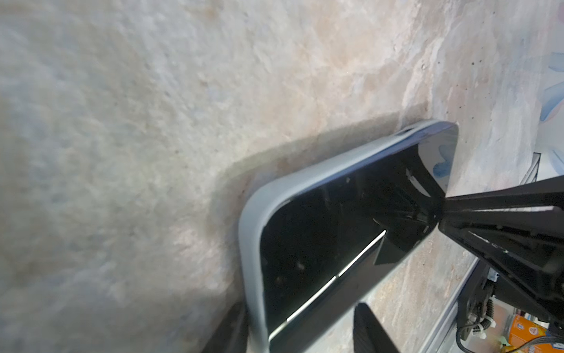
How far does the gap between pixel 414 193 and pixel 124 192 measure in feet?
0.432

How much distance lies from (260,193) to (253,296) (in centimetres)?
3.1

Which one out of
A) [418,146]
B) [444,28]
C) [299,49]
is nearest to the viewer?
[299,49]

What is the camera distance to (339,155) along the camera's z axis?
109mm

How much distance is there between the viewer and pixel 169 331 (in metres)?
0.084

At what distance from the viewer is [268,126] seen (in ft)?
0.297

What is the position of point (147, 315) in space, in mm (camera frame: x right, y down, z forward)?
(-38, 37, 79)

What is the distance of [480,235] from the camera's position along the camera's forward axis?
0.527 feet

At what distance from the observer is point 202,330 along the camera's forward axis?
3.60 inches

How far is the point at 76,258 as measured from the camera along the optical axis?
6.6 cm

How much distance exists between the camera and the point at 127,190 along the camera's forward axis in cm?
6.9

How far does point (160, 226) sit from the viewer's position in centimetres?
7.6

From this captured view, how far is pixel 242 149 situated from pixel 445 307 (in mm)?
291

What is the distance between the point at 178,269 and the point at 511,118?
390mm

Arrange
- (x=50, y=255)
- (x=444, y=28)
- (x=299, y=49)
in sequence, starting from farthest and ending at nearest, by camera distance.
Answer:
(x=444, y=28) > (x=299, y=49) > (x=50, y=255)

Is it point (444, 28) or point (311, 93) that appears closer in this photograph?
point (311, 93)

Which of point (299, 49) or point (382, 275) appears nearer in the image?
point (299, 49)

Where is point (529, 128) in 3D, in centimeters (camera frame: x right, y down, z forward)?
(38.5, -7.0, 38.0)

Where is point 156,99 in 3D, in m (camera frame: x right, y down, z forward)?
(-0.032, -0.018, 0.069)

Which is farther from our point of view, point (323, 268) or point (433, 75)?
point (433, 75)

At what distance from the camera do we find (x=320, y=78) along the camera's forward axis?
100 millimetres

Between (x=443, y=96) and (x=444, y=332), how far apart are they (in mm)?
246

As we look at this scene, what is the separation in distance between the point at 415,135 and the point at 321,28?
0.070m
